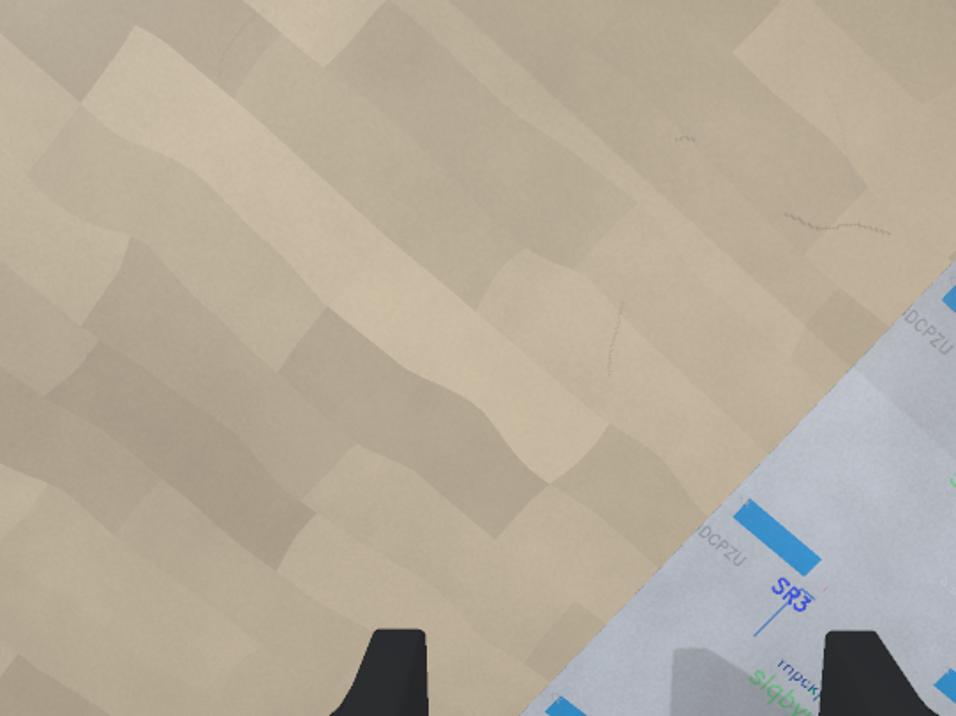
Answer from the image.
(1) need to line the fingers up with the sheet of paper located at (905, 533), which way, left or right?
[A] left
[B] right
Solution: B
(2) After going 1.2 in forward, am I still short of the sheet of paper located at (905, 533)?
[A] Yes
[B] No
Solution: A
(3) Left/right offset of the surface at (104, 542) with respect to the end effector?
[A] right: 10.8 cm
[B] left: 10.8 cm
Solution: B
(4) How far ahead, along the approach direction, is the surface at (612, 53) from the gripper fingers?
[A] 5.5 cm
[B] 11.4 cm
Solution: A
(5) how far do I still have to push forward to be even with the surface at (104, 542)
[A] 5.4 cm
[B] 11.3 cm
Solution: A
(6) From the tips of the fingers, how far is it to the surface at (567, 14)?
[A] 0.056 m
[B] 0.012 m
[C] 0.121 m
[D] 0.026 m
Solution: C
